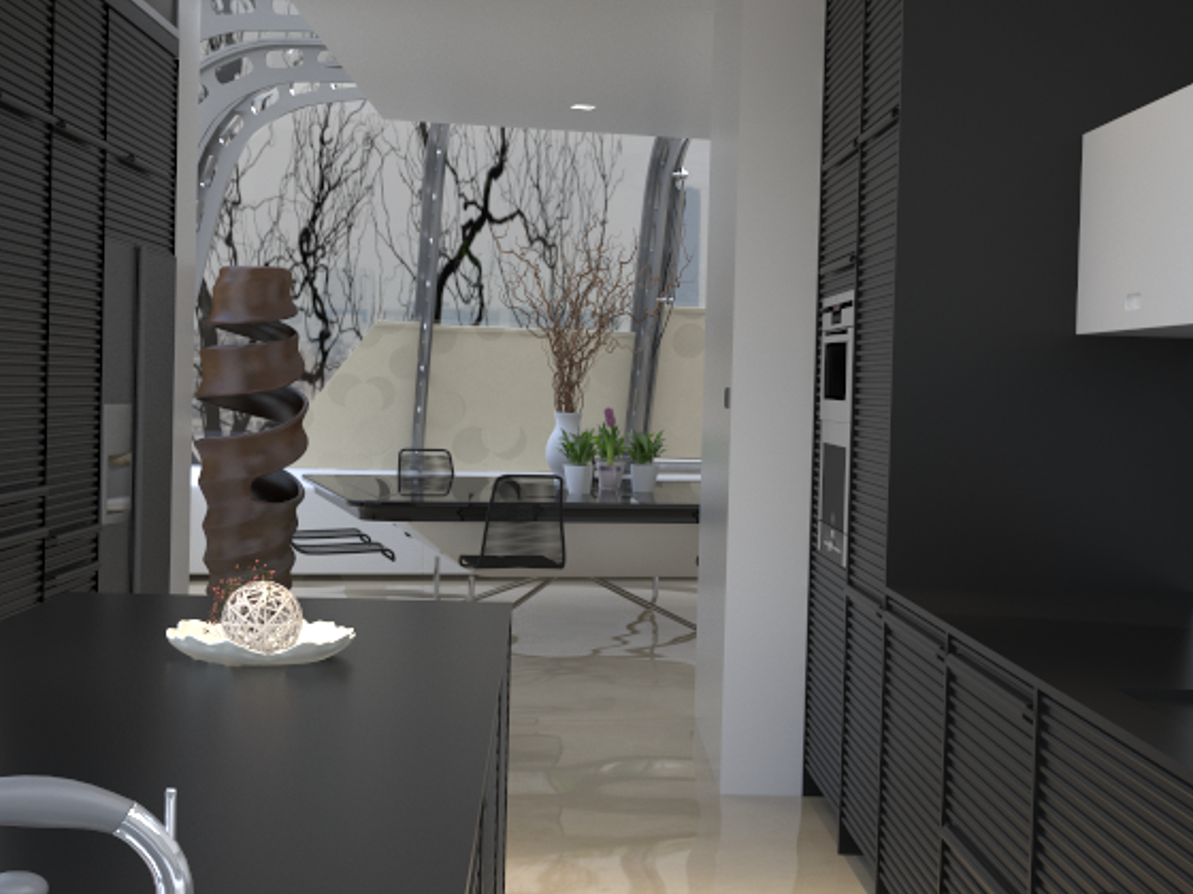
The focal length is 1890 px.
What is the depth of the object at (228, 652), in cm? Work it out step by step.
Edges: (167, 637), (353, 639)
Real size ~ 33.4 cm
Size in pixels = sqrt((353 - 167)**2 + (639 - 637)**2) = 186 px
Depth = focal length * real size / size in pixels = 1890 * 33.4 / 186 = 339.4 cm
